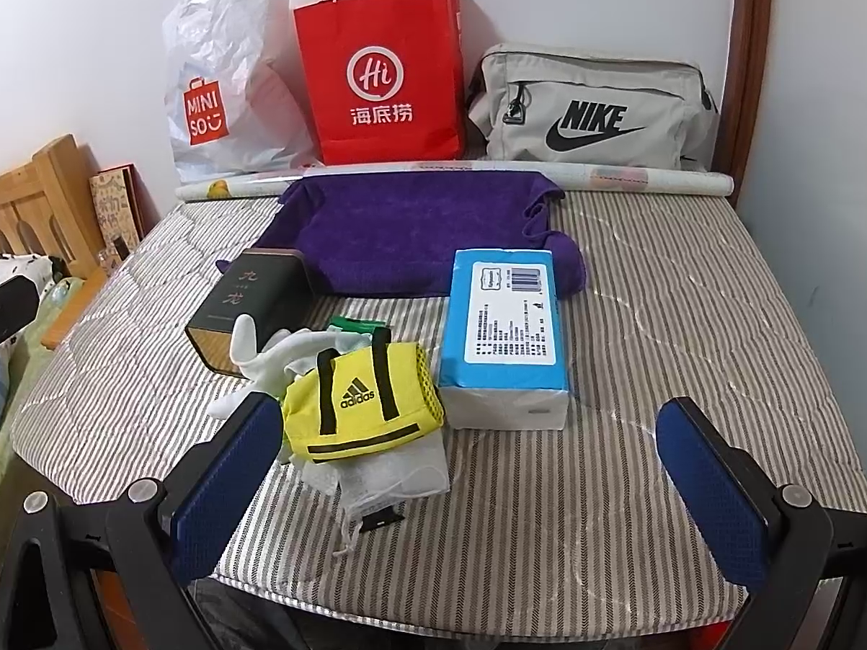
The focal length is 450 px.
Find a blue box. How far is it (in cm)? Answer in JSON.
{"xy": [503, 377], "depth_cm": 29.4}
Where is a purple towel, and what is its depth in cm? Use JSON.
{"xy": [371, 233], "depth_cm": 53.6}
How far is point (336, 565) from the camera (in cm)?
24.1
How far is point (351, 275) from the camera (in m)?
0.434
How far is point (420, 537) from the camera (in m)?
0.260
